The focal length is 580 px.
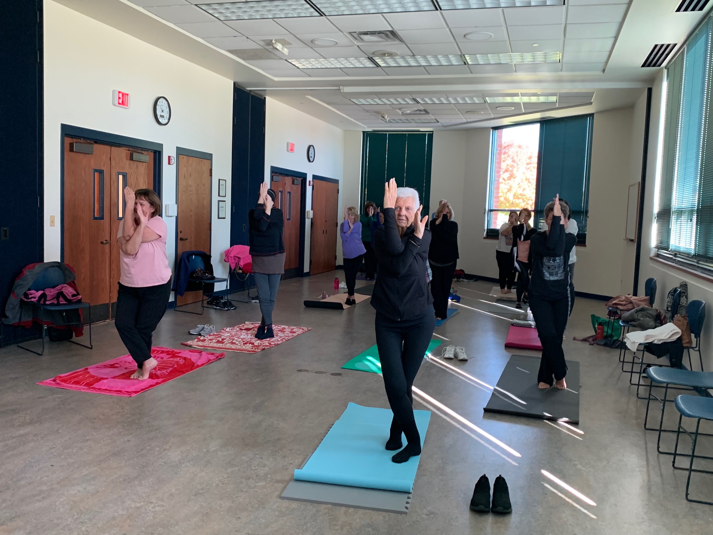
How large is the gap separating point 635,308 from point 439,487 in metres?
3.97

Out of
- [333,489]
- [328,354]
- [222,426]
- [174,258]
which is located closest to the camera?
[333,489]

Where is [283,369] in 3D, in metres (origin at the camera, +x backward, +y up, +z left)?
(-5.23, -0.93, 0.66)

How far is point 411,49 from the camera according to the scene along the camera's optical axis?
7.38 metres

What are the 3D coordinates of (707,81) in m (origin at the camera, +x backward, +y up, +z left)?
(-5.50, 1.78, -3.36)

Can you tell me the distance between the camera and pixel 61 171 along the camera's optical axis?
6152mm

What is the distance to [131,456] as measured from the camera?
10.8 ft

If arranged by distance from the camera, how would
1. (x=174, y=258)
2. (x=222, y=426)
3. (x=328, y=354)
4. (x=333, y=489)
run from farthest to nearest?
(x=174, y=258) → (x=328, y=354) → (x=222, y=426) → (x=333, y=489)

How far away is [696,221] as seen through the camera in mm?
5707

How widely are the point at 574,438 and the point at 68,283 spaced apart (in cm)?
495

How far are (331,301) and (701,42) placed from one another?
5.61 metres

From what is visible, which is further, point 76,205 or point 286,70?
point 286,70

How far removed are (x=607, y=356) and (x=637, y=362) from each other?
33cm

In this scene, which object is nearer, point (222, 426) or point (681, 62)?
point (222, 426)

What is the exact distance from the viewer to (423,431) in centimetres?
379

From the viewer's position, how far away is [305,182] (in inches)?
489

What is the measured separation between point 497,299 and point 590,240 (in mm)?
2310

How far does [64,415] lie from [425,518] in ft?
8.53

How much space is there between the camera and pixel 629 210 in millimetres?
9531

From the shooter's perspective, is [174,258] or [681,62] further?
[174,258]

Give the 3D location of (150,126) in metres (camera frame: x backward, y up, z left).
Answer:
(-7.48, 1.83, 2.68)

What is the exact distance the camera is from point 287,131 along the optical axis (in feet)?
37.3

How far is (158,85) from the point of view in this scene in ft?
24.9
